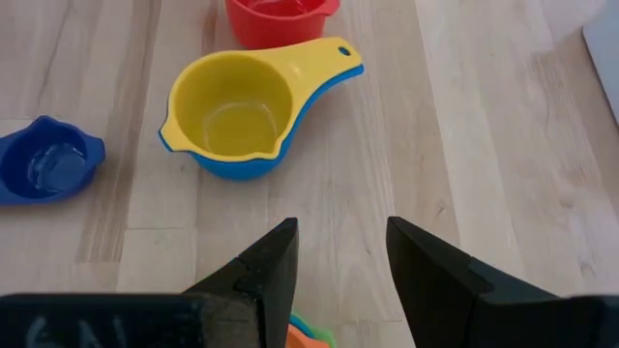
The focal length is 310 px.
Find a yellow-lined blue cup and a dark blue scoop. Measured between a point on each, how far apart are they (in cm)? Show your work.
Yellow-lined blue cup: at (246, 92), depth ~ 22.4 cm
Dark blue scoop: at (52, 156), depth ~ 20.5 cm
Offset across the image ~ 13.3 cm
Depth offset = 22.4 - 20.5 = 1.9 cm
Total distance = sqrt(offset across the image**2 + depth offset**2) = sqrt(13.3**2 + 1.9**2) = 13.4 cm
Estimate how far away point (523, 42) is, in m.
0.301
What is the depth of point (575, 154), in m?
0.265
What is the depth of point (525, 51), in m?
0.297
